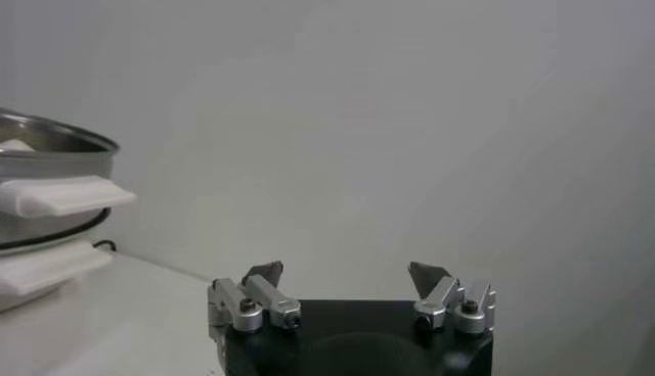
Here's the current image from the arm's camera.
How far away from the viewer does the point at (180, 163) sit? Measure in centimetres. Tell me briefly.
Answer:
Measured from the camera, the point at (180, 163) is 57.4 centimetres away.
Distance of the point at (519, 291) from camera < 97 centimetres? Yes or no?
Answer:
Yes.
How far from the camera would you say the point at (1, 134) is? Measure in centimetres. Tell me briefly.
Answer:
The estimated depth of the point at (1, 134) from the camera is 39.9 centimetres.
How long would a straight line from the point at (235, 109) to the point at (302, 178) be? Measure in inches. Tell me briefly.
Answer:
Between the point at (235, 109) and the point at (302, 178), the distance is 6.3 inches.
